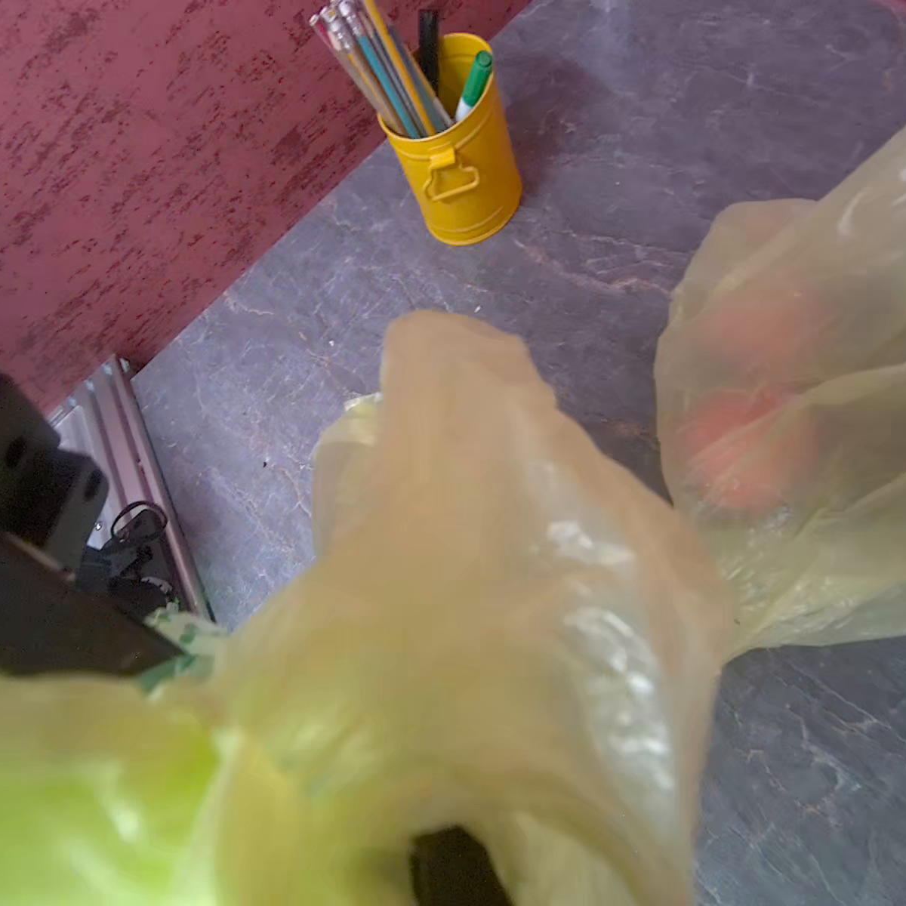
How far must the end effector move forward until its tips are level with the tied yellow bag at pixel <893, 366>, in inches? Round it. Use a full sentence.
The forward distance from the fingertips along the approach axis to the tied yellow bag at pixel <893, 366> is 5 inches.
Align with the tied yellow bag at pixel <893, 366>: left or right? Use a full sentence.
Aligning the TCP with the tied yellow bag at pixel <893, 366> requires a shift to the right.
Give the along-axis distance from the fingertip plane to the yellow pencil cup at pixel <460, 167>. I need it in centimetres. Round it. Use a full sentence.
To be level with the yellow pencil cup at pixel <460, 167>, the gripper must still advance 37 centimetres.
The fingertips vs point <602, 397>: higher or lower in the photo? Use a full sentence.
The fingertips are lower in the photo.
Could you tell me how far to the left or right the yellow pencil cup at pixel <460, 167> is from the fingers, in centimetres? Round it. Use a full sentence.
With respect to the gripper tips, the lateral displacement of the yellow pencil cup at pixel <460, 167> is 4 centimetres to the right.
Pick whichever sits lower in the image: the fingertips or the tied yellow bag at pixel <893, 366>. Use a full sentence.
The fingertips are lower in the image.
